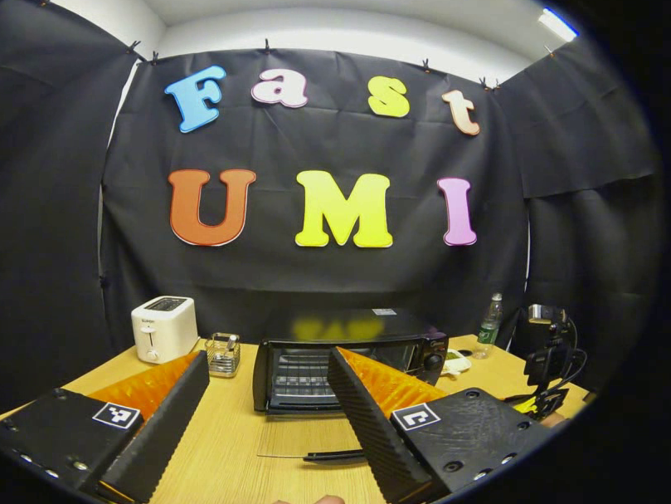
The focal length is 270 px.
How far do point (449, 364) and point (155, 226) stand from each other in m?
1.01

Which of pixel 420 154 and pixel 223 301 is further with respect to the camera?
pixel 420 154

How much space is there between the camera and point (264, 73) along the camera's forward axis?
827 millimetres

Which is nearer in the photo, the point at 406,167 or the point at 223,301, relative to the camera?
the point at 223,301

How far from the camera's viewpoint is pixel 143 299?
0.73 m

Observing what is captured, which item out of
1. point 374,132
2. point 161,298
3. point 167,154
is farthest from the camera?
point 374,132

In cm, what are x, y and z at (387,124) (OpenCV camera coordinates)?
(22.9, -54.4, 91.0)

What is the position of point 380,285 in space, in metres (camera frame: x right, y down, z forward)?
(0.150, 0.122, 0.859)

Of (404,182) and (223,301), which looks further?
(404,182)

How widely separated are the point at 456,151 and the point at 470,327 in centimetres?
78.6

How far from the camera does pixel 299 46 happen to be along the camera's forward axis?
862 mm

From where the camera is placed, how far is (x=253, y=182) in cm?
81.3

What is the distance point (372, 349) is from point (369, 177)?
68.0cm

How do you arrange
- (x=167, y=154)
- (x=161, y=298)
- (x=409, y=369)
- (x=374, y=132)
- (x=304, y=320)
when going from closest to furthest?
(x=409, y=369), (x=304, y=320), (x=161, y=298), (x=167, y=154), (x=374, y=132)

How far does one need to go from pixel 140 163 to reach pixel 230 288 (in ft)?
2.00

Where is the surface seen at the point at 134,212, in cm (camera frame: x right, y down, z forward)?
(-67.2, -14.8, 70.2)

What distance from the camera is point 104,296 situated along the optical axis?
679 millimetres

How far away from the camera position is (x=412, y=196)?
910 mm

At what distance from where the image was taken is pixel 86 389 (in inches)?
10.26

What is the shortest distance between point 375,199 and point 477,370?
680mm

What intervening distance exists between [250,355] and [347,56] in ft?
4.49

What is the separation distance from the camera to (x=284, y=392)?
1.350 ft

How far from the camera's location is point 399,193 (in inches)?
35.65
